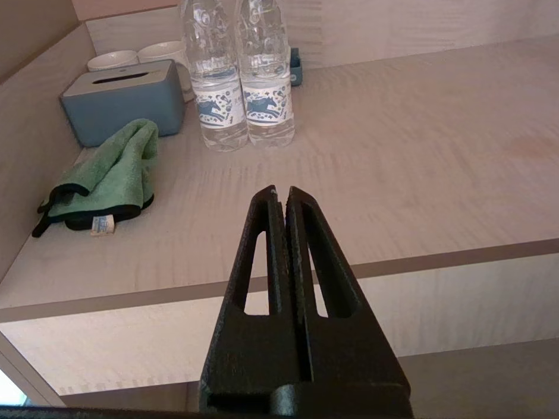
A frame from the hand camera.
In this picture, how far from the camera is the spot at (430, 264)?
About 0.36 metres.
How far is the spot at (430, 264) located from the spot at (468, 286)?
About 0.05 metres.
What's the camera depth reading for the spot at (468, 286)?
About 0.38 metres.
What's the depth of the spot at (225, 43) in this frame?
About 0.46 metres.
Which is nearest the camera out of the spot at (246, 337) and the spot at (251, 76)?
The spot at (246, 337).
The spot at (86, 200) nearer to the lens than the spot at (481, 97)?
Yes.
